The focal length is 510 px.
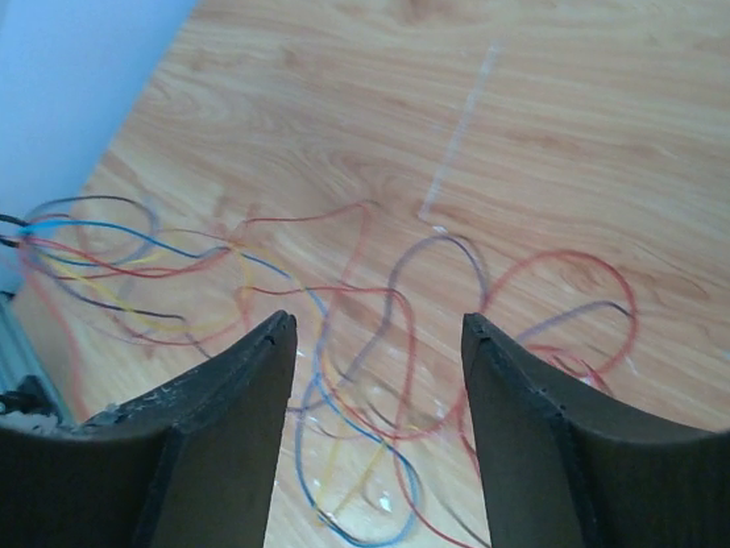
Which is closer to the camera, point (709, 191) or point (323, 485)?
point (709, 191)

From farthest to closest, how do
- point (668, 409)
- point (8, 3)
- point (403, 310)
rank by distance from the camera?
point (8, 3), point (403, 310), point (668, 409)

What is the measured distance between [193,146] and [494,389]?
590mm

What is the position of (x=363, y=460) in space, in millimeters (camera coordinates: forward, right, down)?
(360, -1, 129)

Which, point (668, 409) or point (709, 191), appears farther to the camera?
point (709, 191)

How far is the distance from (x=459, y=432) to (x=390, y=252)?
147mm

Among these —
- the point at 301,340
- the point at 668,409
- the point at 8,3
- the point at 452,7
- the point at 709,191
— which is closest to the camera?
the point at 668,409

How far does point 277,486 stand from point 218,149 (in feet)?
1.230

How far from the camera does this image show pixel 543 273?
0.332m

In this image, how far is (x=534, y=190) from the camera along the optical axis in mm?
354

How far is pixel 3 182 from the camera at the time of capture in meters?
0.715

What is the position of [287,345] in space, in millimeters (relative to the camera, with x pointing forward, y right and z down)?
(137, -20, 19)

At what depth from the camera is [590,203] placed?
32.9 cm

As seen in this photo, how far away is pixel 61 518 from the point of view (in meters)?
0.049

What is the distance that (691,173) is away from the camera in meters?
0.301

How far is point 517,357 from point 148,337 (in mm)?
507

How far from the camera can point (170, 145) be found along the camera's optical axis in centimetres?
65.0

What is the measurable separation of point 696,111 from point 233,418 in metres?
0.343

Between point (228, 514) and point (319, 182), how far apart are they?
0.406 m

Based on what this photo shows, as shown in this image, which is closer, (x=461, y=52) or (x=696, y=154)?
(x=696, y=154)

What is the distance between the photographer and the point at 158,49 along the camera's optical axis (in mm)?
777

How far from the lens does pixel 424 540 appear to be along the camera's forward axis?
1.049 ft

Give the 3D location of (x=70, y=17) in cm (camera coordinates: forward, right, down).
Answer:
(69.0, -40.0, -34.8)
